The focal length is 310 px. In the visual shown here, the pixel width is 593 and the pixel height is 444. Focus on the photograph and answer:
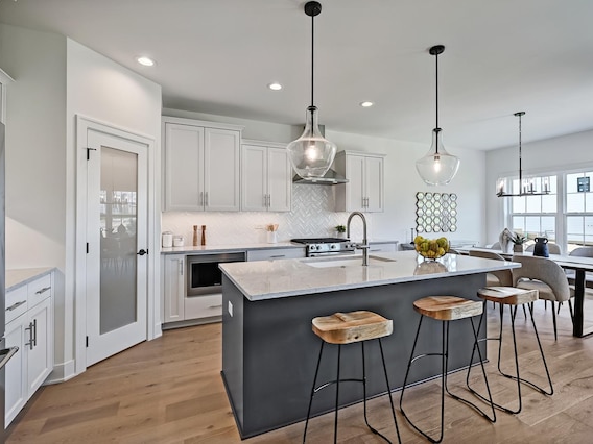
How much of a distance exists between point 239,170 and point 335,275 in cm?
258

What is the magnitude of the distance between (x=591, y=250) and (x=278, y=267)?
440cm

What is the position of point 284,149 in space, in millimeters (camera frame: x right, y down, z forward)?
(-176, -1062, 4550)

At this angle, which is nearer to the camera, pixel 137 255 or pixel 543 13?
pixel 543 13

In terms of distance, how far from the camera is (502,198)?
6.44 m

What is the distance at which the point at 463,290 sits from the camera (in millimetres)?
2581

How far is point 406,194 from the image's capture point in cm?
596

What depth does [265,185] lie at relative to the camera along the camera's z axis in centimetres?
439

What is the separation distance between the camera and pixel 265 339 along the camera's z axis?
186 cm

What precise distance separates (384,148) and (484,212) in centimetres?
293

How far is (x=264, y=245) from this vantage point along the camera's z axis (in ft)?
13.7

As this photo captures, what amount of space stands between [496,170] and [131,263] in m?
6.98

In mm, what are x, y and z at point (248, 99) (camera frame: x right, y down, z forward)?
(-589, -1522, 3856)

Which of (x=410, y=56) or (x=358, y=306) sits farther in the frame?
(x=410, y=56)

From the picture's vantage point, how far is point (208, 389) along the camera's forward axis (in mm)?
2330

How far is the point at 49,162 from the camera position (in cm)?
244

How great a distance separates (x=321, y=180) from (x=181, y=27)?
268 centimetres

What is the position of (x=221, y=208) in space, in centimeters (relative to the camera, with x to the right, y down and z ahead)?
(-98, -17, 408)

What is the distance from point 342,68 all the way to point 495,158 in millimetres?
5163

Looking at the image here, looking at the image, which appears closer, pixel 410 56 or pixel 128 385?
pixel 128 385

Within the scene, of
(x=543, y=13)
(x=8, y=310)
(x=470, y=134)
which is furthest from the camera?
(x=470, y=134)

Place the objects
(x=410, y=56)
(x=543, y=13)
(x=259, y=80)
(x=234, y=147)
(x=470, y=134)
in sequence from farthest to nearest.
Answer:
(x=470, y=134), (x=234, y=147), (x=259, y=80), (x=410, y=56), (x=543, y=13)

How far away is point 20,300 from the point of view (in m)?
1.95
